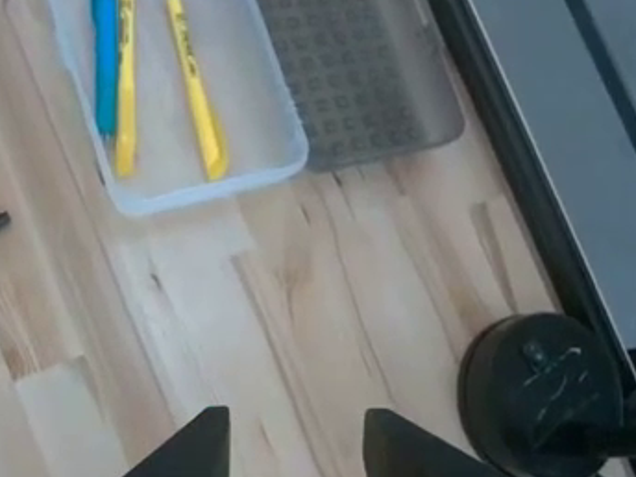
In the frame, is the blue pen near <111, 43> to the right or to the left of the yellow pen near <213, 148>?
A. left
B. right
A
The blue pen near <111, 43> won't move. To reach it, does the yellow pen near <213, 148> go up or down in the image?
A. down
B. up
B
